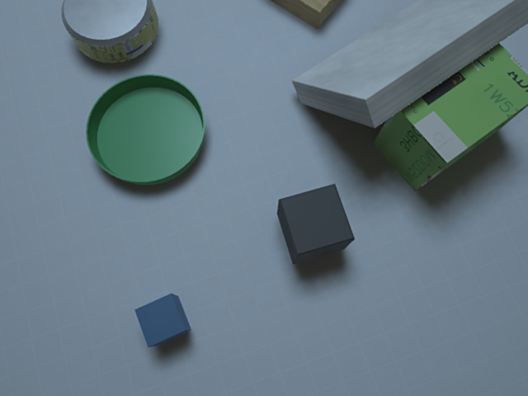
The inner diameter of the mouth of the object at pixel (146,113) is 0.10 m.
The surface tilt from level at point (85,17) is 0°.
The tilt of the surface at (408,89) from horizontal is 45°.
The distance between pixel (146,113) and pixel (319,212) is 0.19 m.
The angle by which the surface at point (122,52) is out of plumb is 0°.
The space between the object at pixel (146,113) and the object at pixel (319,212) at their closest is 0.09 m.
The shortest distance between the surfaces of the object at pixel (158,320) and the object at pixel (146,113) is 0.10 m.
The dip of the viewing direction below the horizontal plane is 73°.
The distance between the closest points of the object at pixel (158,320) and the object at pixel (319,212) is 0.10 m.
